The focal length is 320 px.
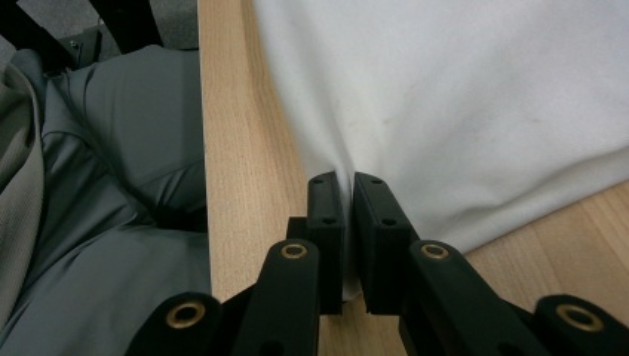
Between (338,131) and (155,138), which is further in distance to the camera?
(155,138)

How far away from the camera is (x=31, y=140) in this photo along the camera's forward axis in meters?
0.28

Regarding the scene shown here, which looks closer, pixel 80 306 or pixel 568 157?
pixel 568 157

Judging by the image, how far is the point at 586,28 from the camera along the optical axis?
13.4 cm

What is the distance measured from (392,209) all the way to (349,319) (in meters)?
0.04

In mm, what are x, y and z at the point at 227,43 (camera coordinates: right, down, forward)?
(-46, -72, 173)

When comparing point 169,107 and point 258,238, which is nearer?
point 258,238

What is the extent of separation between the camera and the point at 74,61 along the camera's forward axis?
1.22 metres

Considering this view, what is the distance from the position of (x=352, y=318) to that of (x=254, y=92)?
10.9 cm

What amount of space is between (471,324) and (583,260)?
0.09 m

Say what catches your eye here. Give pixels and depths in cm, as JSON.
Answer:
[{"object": "fabric", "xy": [459, 95], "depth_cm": 12.4}]

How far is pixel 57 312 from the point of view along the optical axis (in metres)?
0.24

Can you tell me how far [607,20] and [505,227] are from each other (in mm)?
110

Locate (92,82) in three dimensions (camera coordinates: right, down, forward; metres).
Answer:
(-0.245, -0.106, 0.355)

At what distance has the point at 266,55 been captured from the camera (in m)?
0.16

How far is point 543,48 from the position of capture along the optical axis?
13.2cm

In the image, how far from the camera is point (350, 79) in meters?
0.14

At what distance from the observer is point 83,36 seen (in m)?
1.28
